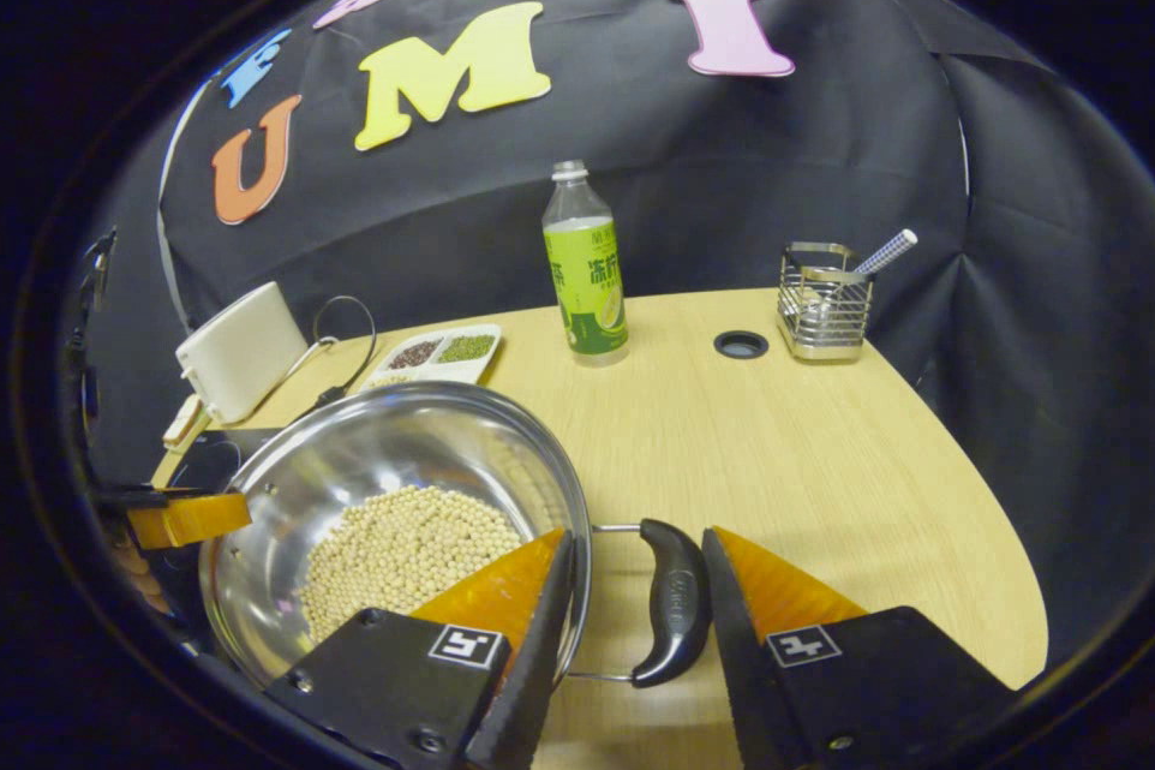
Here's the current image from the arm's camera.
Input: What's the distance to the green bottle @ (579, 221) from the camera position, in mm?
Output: 290 mm
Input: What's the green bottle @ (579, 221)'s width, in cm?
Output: 5.8 cm
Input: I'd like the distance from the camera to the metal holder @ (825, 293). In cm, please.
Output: 30.3 cm
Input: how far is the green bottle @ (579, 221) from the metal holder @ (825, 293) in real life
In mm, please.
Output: 222 mm
